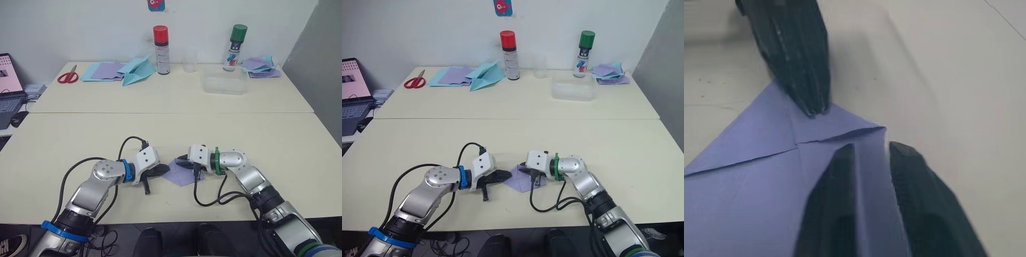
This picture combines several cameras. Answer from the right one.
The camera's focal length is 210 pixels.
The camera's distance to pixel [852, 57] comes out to 0.157 m.
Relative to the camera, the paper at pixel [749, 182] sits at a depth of 0.091 m.
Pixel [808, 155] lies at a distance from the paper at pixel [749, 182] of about 0.028 m.
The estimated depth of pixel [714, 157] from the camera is 0.093 m.
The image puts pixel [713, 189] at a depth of 0.089 m.
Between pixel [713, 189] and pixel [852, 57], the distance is 0.120 m.
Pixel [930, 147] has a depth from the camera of 0.127 m.
